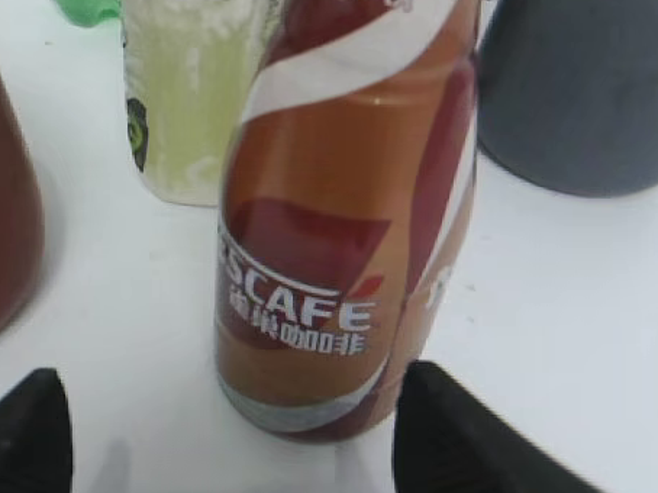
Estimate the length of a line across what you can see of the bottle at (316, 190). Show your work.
True span ≈ 5.1 cm
Edge pixels: (225, 183), (471, 204)
Apparent span = sqrt((471 - 225)^2 + (204 - 183)^2) = 247 px
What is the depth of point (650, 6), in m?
0.212
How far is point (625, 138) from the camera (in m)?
0.244
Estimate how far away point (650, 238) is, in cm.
25.4
